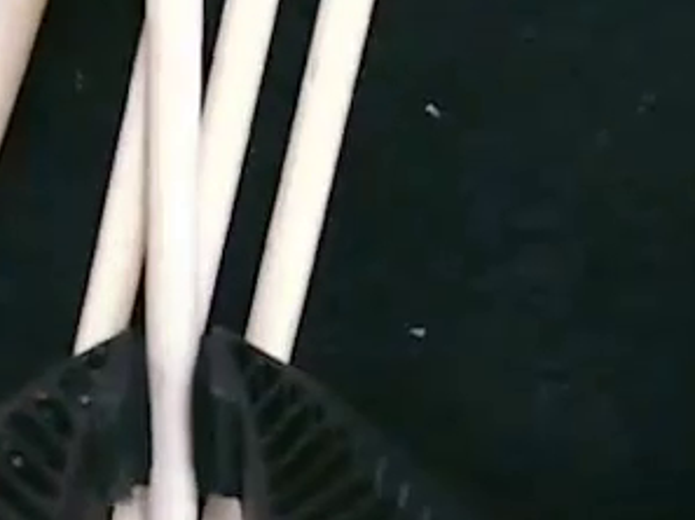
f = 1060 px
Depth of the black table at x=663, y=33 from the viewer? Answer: approx. 12.4 centimeters
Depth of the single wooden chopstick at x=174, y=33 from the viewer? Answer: approx. 11.6 centimeters
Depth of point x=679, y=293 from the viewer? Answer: approx. 13.0 centimeters
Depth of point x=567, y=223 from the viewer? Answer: approx. 12.7 centimeters
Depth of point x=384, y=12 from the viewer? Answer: approx. 12.0 centimeters
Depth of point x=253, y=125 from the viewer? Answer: approx. 12.1 centimeters
